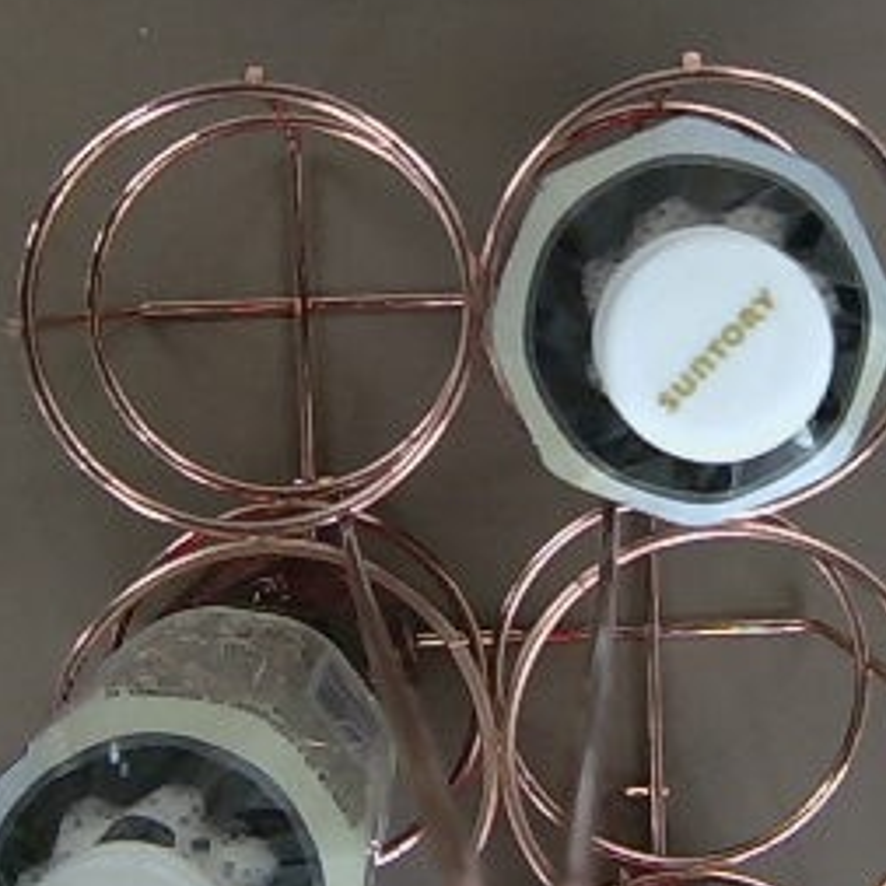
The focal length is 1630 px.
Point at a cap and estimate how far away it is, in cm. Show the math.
Position in the image: (712, 327)
Opposite edges: (607, 292), (820, 399)
Apparent span = √((820 - 607)² + (399 - 292)²) = 238 px
Real span ≈ 3.1 cm
Distance from the camera = focal length · real span / apparent span = 1630 · 3.1 / 238 = 21.2 cm
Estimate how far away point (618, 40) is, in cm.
42.8
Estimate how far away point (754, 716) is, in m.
0.434
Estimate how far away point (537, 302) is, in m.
0.248
